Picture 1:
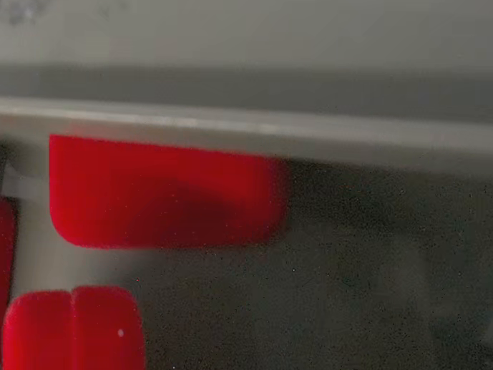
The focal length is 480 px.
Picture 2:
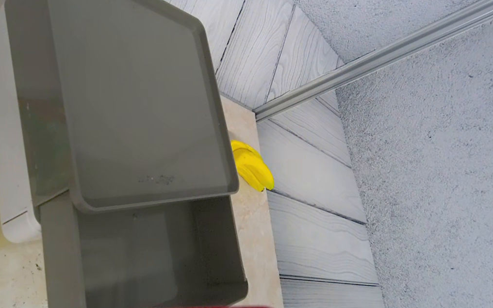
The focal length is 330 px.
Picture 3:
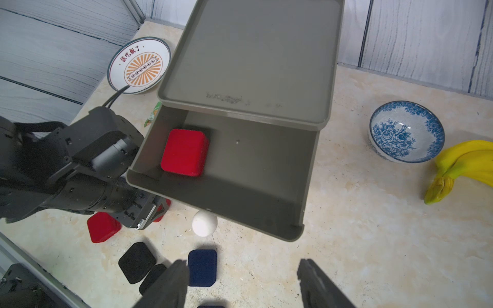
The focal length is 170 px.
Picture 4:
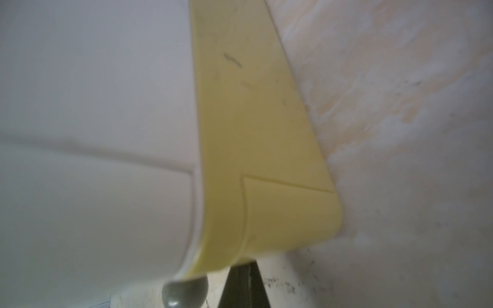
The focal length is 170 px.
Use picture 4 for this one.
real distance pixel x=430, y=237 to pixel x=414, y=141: 3.3 centimeters
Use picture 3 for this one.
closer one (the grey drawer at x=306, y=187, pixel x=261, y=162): the grey drawer at x=306, y=187
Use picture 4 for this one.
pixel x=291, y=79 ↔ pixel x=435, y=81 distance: 6.6 centimeters
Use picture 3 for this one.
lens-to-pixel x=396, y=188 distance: 33.8 centimeters
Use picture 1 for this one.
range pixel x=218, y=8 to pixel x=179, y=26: 0.5 centimeters
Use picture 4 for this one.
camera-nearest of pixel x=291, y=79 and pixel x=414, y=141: pixel x=414, y=141
